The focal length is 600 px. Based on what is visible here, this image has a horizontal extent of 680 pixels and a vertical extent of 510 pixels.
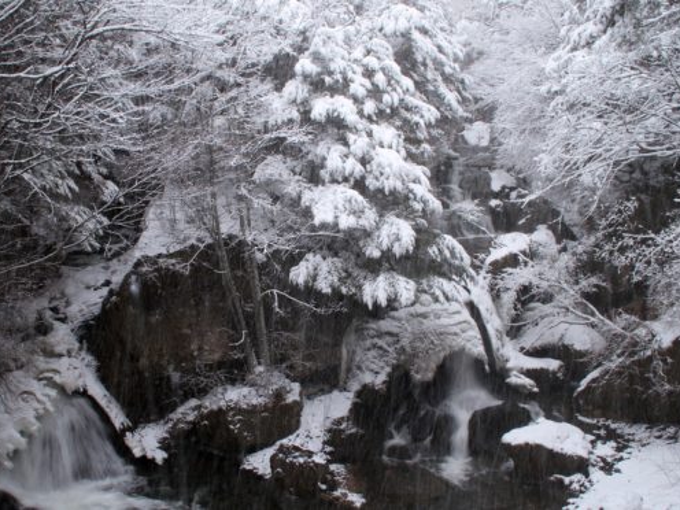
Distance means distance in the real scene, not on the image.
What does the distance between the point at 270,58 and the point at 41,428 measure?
809cm

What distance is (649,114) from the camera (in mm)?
10831

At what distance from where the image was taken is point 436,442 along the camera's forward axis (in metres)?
12.5

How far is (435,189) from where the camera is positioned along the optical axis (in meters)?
18.1

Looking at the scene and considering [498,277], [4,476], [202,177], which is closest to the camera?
[4,476]

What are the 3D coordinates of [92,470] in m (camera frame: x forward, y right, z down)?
(10.35, -4.41, 3.85)

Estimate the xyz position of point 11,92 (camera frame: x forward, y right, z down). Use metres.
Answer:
(8.47, -4.84, -2.40)

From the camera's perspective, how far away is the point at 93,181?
11539mm

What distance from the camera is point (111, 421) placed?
1091 cm

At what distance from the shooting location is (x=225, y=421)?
1103cm

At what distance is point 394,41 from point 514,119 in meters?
6.46

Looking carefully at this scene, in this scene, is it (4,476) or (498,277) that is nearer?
(4,476)

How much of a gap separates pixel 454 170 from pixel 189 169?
11101 millimetres

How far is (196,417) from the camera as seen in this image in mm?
11266

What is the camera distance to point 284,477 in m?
10.5

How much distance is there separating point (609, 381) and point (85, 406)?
10.4m

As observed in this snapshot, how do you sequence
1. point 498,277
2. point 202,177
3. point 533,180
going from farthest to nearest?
point 533,180 > point 498,277 > point 202,177

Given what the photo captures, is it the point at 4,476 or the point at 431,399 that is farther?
the point at 431,399

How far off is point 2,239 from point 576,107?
11727mm

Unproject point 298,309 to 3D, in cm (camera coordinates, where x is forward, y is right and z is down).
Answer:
(1314, -93, 120)

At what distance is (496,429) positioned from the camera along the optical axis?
12.6 m

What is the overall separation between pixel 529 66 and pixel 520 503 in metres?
13.3

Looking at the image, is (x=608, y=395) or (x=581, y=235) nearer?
(x=608, y=395)
